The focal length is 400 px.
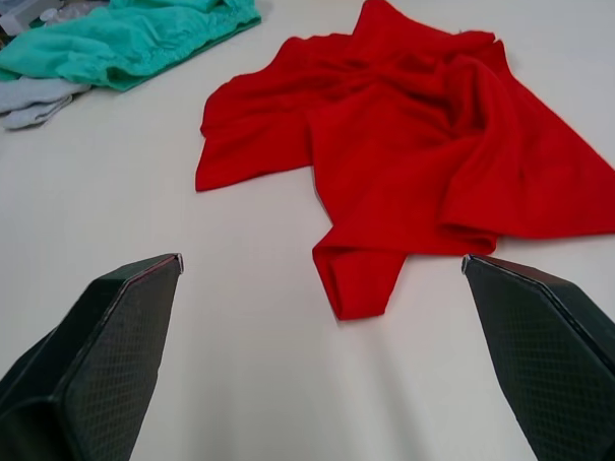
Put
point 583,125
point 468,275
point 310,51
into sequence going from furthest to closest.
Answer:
point 310,51 > point 583,125 > point 468,275

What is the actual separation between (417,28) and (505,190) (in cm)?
23.9

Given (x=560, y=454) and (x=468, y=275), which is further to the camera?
(x=468, y=275)

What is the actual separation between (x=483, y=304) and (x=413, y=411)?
10.4 cm

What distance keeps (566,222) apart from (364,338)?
0.132 metres

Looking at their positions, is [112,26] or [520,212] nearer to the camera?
[520,212]

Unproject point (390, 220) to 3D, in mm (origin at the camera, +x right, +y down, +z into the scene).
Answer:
(51, -6, 244)

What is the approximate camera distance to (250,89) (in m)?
0.414

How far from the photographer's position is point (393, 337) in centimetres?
20.4

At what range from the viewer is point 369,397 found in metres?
0.187

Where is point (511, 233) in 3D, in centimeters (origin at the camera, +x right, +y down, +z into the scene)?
(11.4, 0.1, 22.2)

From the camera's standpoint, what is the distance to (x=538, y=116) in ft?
0.893

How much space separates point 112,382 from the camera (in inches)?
2.56

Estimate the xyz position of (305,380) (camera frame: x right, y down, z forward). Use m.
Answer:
(-0.001, 0.075, 0.200)

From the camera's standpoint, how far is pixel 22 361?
5.8cm

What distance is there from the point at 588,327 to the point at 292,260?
0.651ft

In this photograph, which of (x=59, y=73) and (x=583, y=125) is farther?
(x=59, y=73)

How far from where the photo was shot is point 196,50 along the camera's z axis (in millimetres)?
530

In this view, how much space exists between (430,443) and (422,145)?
0.654ft

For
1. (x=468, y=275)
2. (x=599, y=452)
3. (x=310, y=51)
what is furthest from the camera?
(x=310, y=51)

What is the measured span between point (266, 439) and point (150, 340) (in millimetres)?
129

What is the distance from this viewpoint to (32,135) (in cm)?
50.3

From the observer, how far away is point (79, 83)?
19.86 inches
